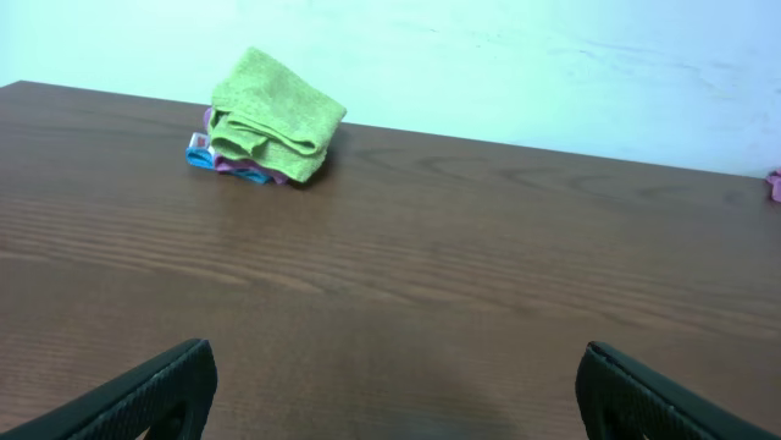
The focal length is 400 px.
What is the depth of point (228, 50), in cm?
58.1
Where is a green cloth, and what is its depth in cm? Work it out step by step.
Position in the image: (275, 120)
Opposite edges: (214, 89), (327, 146)
Apparent size = sqrt((327 - 214)**2 + (146 - 89)**2) = 127 px
True size ~ 12.9 cm
Distance from the camera = focal length * true size / apparent size = 400 * 12.9 / 127 = 40.6 cm
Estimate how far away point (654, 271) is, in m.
0.402
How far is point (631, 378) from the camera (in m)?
0.075
